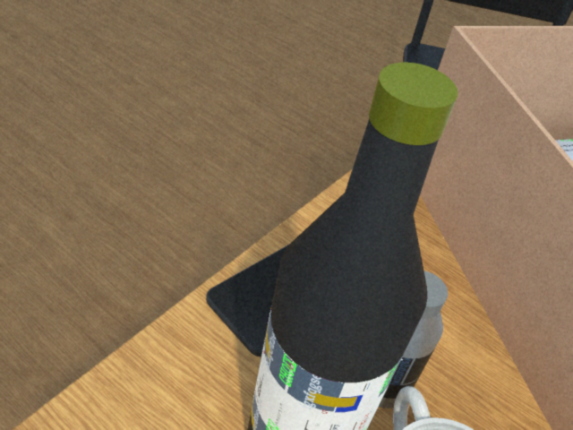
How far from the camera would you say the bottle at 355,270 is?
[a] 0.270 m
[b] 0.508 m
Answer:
[a] 0.270 m
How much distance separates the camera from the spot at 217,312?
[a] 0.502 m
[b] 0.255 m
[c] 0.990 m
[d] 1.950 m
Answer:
[a] 0.502 m
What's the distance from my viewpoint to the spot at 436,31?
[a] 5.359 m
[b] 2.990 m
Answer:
[b] 2.990 m
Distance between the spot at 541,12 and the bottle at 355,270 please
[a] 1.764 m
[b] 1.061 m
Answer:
[a] 1.764 m
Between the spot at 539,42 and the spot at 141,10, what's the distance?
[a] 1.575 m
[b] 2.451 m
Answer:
[b] 2.451 m
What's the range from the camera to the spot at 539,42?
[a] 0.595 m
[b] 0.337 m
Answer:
[a] 0.595 m
